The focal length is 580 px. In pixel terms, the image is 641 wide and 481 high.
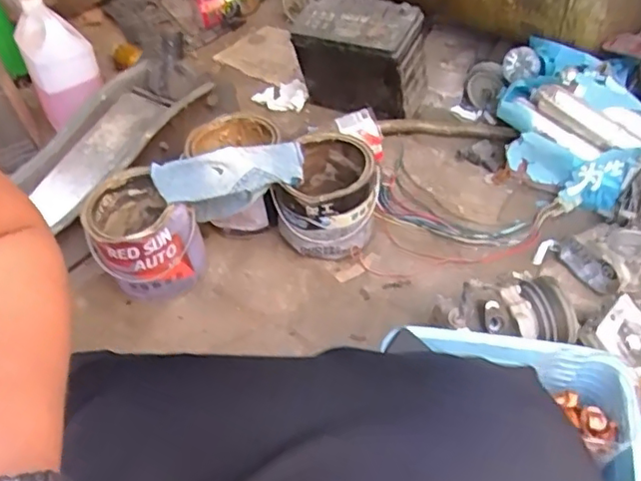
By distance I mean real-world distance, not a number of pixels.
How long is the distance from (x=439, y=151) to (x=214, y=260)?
1.594 feet

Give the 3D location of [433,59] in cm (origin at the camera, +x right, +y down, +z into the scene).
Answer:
(26.6, -42.5, 137.2)

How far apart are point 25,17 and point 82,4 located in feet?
2.409

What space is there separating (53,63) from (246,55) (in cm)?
49.0

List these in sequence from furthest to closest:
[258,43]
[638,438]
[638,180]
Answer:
[258,43] → [638,180] → [638,438]

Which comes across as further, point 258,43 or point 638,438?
point 258,43

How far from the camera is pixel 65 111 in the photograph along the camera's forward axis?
1.163 meters

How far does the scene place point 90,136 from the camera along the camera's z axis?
1119mm

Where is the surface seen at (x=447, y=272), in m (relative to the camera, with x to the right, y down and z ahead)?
(0.200, 0.051, 0.917)

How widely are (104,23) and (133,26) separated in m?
0.147

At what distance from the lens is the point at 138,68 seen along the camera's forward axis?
1.186 meters

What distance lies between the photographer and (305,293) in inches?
36.90

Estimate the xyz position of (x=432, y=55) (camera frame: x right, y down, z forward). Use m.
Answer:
(0.262, -0.431, 1.361)

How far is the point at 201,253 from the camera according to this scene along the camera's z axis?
39.04 inches

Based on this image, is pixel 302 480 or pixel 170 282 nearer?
pixel 302 480

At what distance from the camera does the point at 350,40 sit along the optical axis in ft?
3.600

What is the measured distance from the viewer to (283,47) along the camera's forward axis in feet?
4.565

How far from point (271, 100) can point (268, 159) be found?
0.457 meters

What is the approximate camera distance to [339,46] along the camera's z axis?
1083mm

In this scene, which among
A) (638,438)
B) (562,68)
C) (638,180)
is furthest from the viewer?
(562,68)

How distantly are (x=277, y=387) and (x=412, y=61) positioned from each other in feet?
3.140

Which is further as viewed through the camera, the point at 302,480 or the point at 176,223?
the point at 176,223

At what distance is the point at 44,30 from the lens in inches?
44.55
